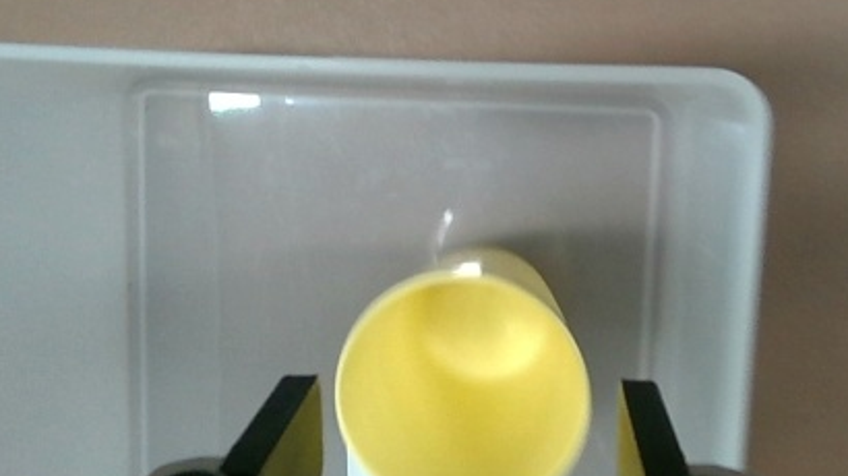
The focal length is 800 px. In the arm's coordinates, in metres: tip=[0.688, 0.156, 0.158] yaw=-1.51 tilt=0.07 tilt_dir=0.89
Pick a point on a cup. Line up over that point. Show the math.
Cup: pixel (460, 388)
Going straight down, the gripper lands at: (515, 281)
Gap right in the image: about -0.022 m
Gap up in the image: about -0.041 m
Image right, in the arm's axes = (cos(yaw), sin(yaw)) = (cos(-1.51), sin(-1.51)) = (0.061, -0.998)
Image up, in the arm's axes = (-sin(yaw), cos(yaw)) = (0.998, 0.061)
Move = gap right * image right + gap up * image up = -0.022 * (0.061, -0.998) + (-0.041) * (0.998, 0.061) = (-0.042, 0.019) m
New position = tip + move = (0.688, 0.156) + (-0.042, 0.019) = (0.646, 0.175) m
Distance to move = sqrt((-0.042)^2 + 0.019^2) = 0.046 m
Lined up before the move (within 0.02 m)? 0.046 >= 0.02, so no
